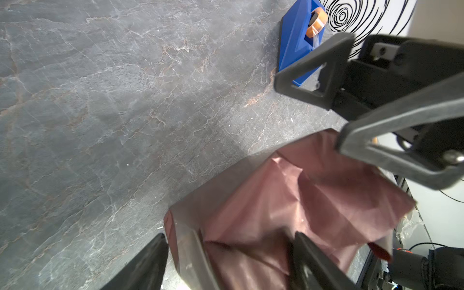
Determine whether the tape dispenser at 296,42 is within 0.77m of the end-effector fingertips. (Y/N) Y
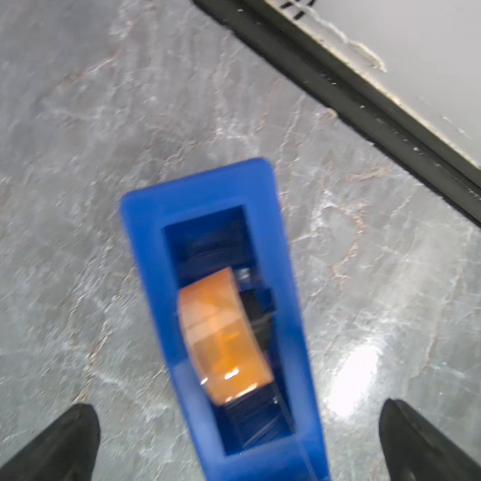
Determine whether the bright-blue plastic tape dispenser at 212,194 is within 0.2m of the end-effector fingertips. (Y/N) Y
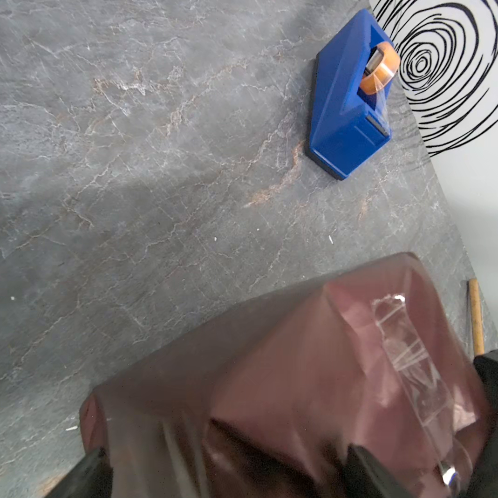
Determine whether the blue tape dispenser at 348,104 is within 0.64m of the end-effector fingertips. (Y/N) Y
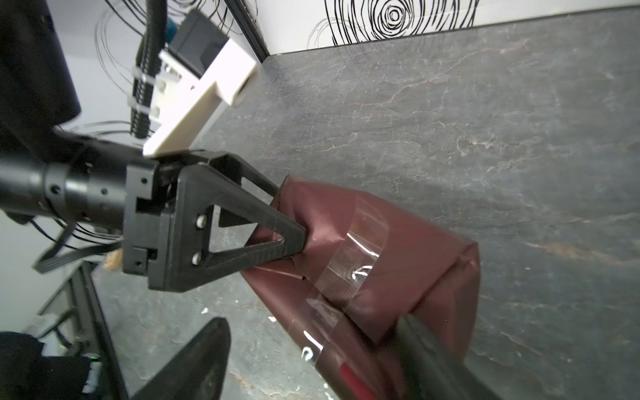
Determine whether the paper at 415,263 is within 0.093m of the end-effector fingertips. (Y/N) Y
